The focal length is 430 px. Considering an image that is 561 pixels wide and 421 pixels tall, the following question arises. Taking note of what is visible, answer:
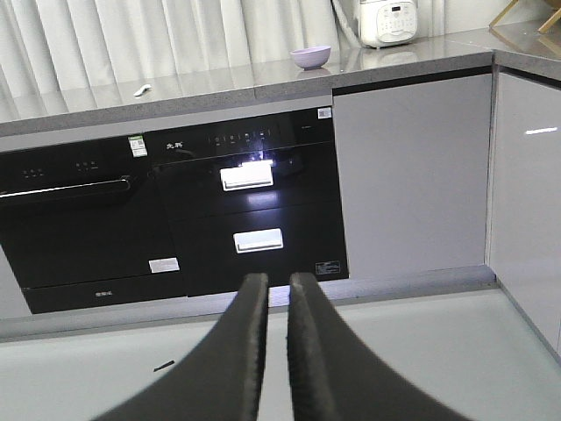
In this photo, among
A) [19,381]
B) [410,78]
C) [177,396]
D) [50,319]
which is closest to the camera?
[177,396]

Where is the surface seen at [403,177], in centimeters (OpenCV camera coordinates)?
(39.3, -6.1, 137.8)

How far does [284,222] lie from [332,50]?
2.661ft

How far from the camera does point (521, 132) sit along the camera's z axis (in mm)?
1145

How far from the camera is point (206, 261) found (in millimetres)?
1524

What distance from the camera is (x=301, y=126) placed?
132.2cm

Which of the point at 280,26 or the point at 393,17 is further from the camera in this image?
the point at 280,26

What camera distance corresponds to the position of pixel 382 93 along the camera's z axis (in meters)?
1.271

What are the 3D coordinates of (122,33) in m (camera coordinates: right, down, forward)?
(-0.653, -0.680, 1.825)

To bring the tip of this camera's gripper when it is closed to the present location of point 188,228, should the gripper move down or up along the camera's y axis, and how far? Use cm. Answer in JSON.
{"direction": "down", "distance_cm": 7.7}

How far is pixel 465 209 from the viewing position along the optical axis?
1421mm

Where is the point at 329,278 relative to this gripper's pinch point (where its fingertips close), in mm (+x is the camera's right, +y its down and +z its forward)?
(177, 260, 1423)

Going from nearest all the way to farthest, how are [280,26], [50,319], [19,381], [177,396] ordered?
[177,396]
[19,381]
[50,319]
[280,26]

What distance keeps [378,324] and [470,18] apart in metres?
1.262

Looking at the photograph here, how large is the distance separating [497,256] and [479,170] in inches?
11.12

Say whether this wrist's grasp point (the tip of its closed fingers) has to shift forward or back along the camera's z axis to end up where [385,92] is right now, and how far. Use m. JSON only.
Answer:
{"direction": "forward", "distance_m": 1.149}

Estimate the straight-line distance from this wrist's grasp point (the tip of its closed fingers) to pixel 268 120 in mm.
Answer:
1225

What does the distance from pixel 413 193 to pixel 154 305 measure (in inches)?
39.50

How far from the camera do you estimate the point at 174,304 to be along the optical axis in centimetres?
161.1

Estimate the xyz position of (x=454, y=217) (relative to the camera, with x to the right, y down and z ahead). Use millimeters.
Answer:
(574, 67, 1433)

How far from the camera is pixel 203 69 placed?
187.9 centimetres

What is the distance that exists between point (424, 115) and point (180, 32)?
107.8 centimetres

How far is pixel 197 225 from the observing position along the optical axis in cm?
146.6

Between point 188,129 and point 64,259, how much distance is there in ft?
2.149

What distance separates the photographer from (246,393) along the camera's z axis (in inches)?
3.94

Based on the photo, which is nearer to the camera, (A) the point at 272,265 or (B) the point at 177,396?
(B) the point at 177,396

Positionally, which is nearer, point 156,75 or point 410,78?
point 410,78
